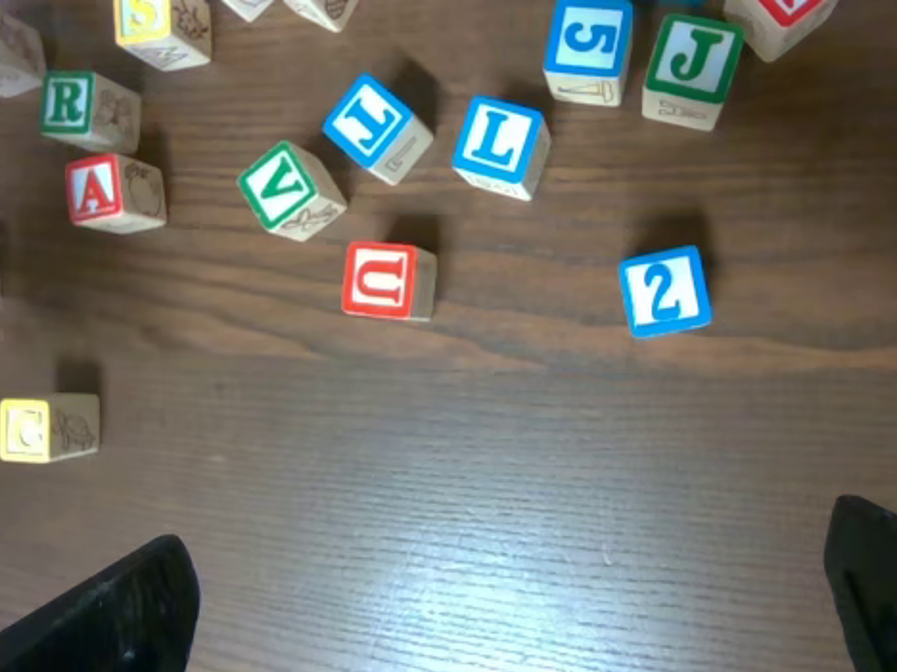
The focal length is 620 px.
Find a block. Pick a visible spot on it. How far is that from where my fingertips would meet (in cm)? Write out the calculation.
Where the fingertips would meet: at (486, 570), depth ≈ 9.5 cm
Block: at (692, 67), depth ≈ 22.8 cm
Ahead = object depth - fingertip depth = 22.8 - 9.5 = 13.3 cm
Right of the fingertips ≈ 7.6 cm
Down from the fingertips ≈ -13.6 cm
Distance = √(ahead² + right² + down²) = √(13.3² + 7.6² + (-13.6)²) = 20.5 cm
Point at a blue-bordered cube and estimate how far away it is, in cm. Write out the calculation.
Position in the image: (372, 125)
Edge pixels: (342, 101), (415, 162)
Span in pixels = √((415 - 342)² + (162 - 101)²) = 95 px
Real span ≈ 3.9 cm
Depth = focal length · real span / span in pixels = 620 · 3.9 / 95 = 25.5 cm
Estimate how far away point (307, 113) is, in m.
0.30
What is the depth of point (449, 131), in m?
0.28
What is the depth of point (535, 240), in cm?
27.2
